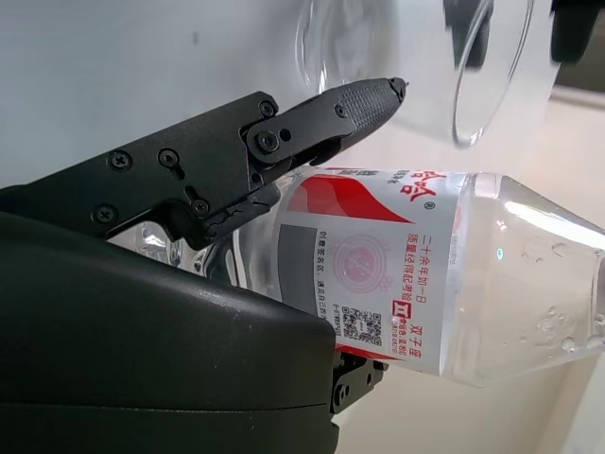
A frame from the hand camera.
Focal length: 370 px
Camera distance of pixel 92,108?
Answer:
120 millimeters.
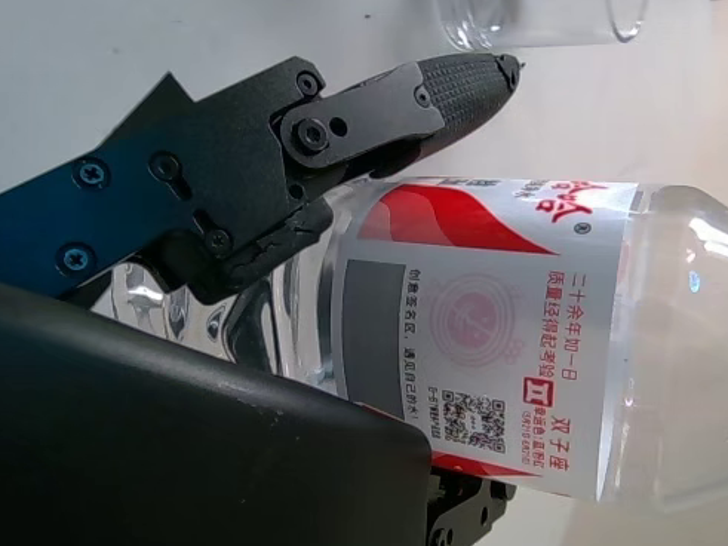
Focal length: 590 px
Camera distance of pixel 153,5?
Answer:
176 millimeters.
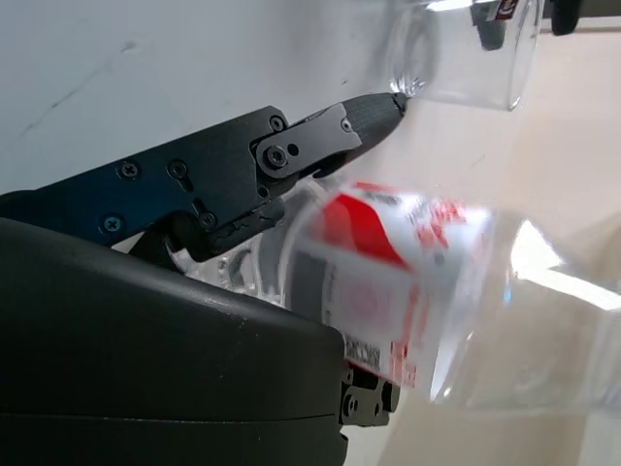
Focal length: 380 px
Camera distance of pixel 60,95?
Answer:
104 millimeters.
